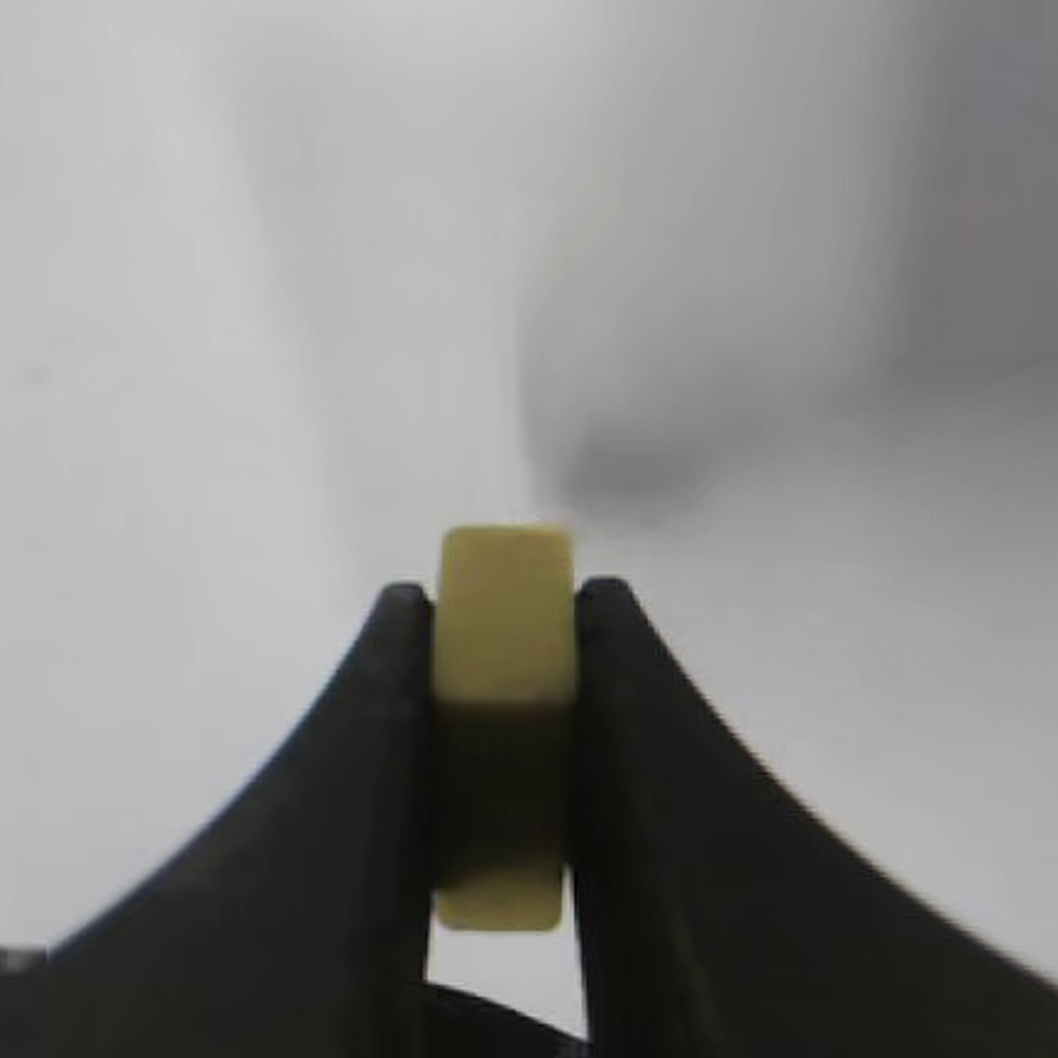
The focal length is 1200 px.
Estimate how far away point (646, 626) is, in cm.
10.7
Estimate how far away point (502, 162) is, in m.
0.125
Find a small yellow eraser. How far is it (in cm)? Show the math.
Position in the image: (509, 582)
Opposite edges: (504, 526), (504, 929)
Size in pixels = 929 - 526 = 403 px
Physical size ≈ 3.6 cm
Depth = focal length · physical size / size in pixels = 1200 · 3.6 / 403 = 10.7 cm
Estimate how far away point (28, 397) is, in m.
0.152
